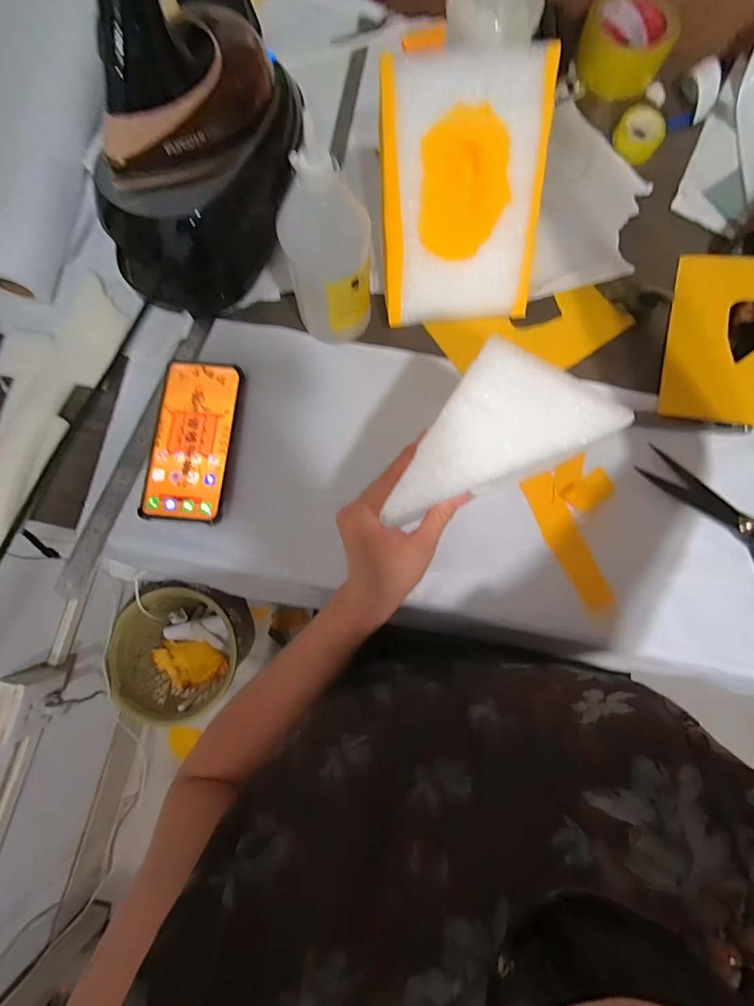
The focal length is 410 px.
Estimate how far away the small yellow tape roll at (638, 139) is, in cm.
47.5
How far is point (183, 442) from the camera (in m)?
0.407
